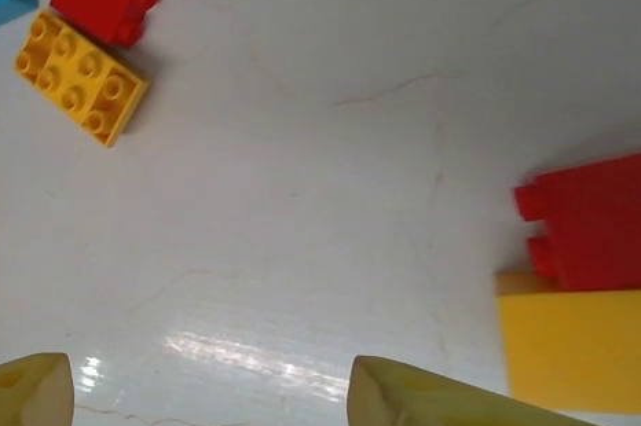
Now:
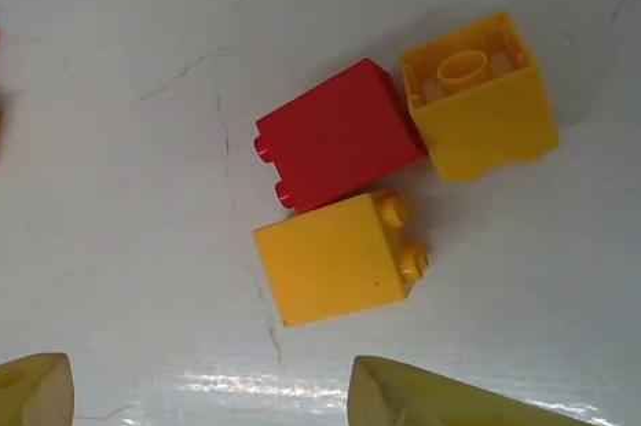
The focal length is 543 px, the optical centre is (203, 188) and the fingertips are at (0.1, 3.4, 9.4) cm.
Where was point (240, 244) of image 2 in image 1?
[429, 287]
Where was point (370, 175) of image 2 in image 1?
out of view
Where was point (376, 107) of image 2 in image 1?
out of view
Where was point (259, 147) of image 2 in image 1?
[520, 199]
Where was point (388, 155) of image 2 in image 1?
out of view
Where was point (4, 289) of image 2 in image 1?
[116, 270]
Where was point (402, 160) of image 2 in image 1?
out of view
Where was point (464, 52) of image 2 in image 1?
out of view
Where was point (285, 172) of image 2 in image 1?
[563, 241]
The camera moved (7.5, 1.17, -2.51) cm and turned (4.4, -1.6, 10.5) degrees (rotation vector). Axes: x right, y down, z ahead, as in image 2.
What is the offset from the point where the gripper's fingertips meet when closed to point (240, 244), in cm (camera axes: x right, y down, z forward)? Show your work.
Same point in image 1: (429, 287)
Lens distortion: small
With the camera's turn undone = (429, 287) rotated by (-4.4, 1.6, -10.5) degrees = (469, 286)
Disparity in x = 469 - 240 = 229 px
Pixels from centre = 469 - 203 = 266 px
Depth = (focal length * move right - pixels from centre * move ahead) / disparity = (543 * 7.5 - 266 * (-2.51)) / 229 = (4072.5 - (-667.66)) / 229 = 4740.16 / 229 = 20.7 cm
Right of the camera = (x - centre x) * depth / focal length = (240 - 203) * 20.7 / 543 = 1.4 cm
Down from the camera = (y - centre y) * depth / focal length = (244 - 188) * 20.7 / 543 = 2.1 cm
From the fingertips = (right, down, depth) - fingertips = (1.4, 2.1, 20.7) - (0.1, 3.4, 9.4) = (1.3, -1.3, 11.3) cm
Between the fingers? no
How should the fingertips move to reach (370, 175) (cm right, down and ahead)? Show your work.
Same point in image 1: out of view, so can't triangulate
Depth ~ 15.0 cm
Right of the camera = (x - centre x) * depth / focal length = (370 - 203) * 15.0 / 543 = 4.6 cm
Down from the camera = (y - centre y) * depth / focal length = (175 - 188) * 15.0 / 543 = -0.4 cm
From the fingertips = (right, down, depth) - fingertips = (4.6, -0.4, 15.0) - (0.1, 3.4, 9.4) = (4.5, -3.8, 5.6) cm
Between the fingers? no
